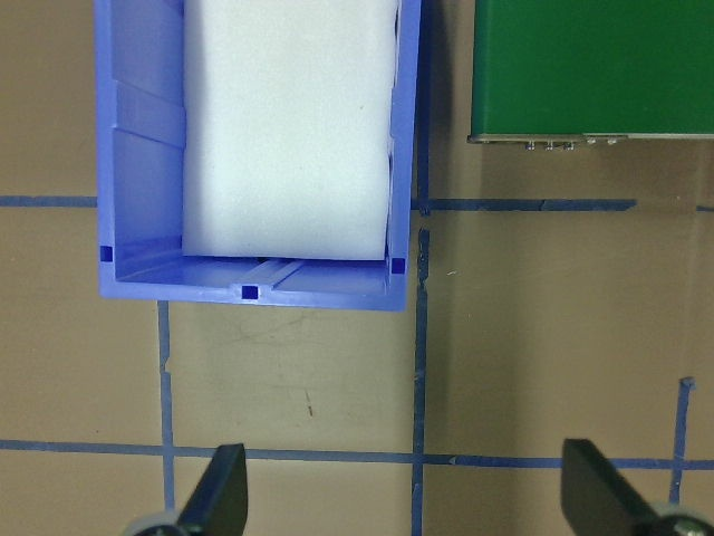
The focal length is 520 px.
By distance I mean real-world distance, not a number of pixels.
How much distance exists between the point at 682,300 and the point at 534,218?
0.147m

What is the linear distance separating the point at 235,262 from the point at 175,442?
0.636 feet

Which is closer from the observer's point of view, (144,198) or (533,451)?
(144,198)

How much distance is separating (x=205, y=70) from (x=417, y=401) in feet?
1.108

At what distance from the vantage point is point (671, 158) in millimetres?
432

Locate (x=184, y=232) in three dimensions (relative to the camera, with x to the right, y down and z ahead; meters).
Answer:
(-0.149, -0.030, 0.435)

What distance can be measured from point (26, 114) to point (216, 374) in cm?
29.1

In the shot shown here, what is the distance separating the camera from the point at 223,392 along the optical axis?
48.5 centimetres

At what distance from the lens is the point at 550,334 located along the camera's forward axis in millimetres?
458

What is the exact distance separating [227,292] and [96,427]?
0.273 meters

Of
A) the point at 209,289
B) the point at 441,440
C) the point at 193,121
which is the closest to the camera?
the point at 209,289

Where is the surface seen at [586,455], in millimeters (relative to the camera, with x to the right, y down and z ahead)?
(56, 47, 129)

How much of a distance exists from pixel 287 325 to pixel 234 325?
0.049m

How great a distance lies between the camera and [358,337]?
1.541ft

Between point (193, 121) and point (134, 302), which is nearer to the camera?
point (193, 121)

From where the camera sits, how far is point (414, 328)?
465 millimetres

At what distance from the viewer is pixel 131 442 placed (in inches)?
19.61

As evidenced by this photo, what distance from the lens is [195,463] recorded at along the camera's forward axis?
1.630 feet

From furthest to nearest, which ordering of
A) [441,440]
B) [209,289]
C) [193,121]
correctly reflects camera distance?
[441,440] → [193,121] → [209,289]

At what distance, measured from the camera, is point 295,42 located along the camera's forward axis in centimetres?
41.1

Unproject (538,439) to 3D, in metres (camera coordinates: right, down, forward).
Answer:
(0.161, 0.156, 0.472)

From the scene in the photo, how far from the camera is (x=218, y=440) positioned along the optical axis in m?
0.492
